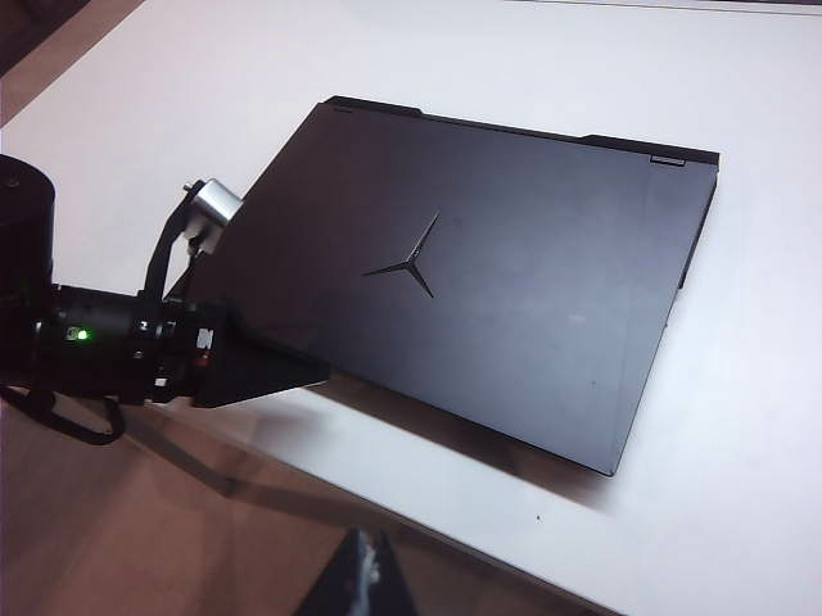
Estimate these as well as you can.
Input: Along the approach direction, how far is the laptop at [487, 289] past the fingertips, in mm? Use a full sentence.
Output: Projected onto the approach axis, the distance from the fingertips to the laptop at [487, 289] comes to 291 mm.
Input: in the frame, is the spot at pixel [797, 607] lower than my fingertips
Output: Yes.
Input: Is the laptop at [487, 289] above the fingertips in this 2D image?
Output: Yes.
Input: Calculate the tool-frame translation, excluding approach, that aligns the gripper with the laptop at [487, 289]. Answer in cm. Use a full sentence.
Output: To center the laptop at [487, 289] on the tool axis, the gripper moves 5.1 cm to the right and 12.0 cm down.
